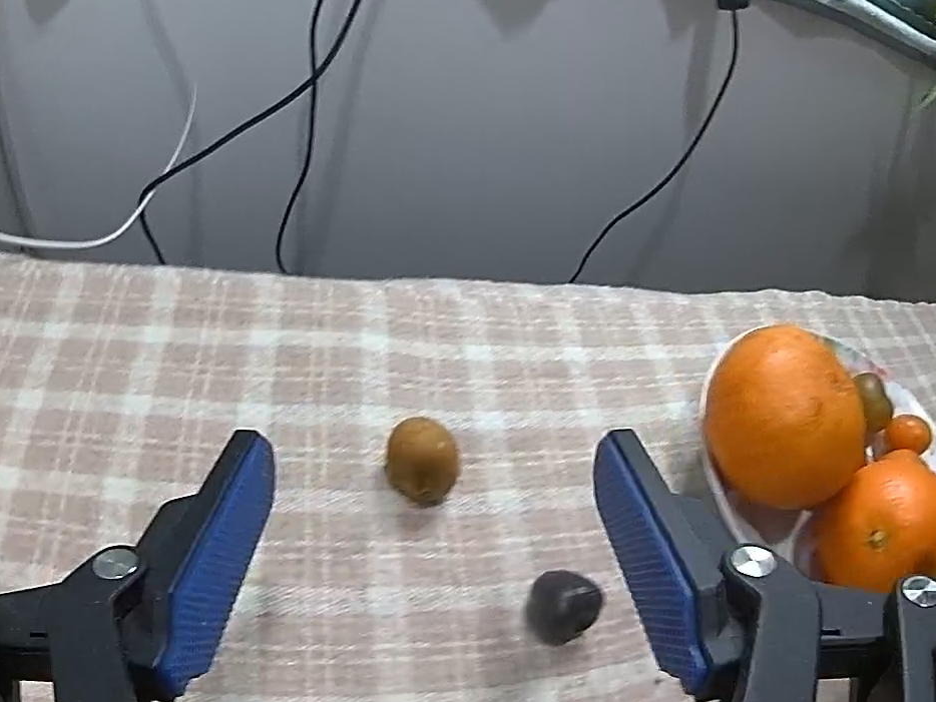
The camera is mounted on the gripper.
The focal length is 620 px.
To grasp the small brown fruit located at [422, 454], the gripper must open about 26 mm.
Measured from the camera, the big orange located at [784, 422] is 186 mm away.
